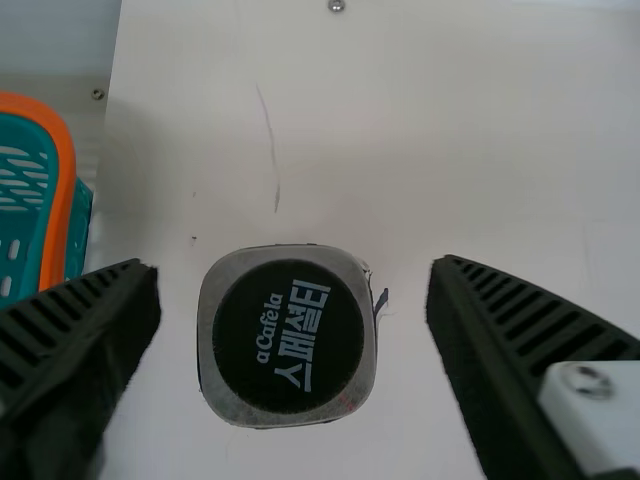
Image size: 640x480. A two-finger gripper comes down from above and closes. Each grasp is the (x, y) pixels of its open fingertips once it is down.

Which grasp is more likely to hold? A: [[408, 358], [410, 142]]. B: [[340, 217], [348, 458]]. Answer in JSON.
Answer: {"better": "B", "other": "misses"}

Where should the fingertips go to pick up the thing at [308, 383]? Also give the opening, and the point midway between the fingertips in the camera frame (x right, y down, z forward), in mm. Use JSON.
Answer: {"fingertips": [[161, 336], [393, 328]], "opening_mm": 76, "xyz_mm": [-13, 32, 128]}

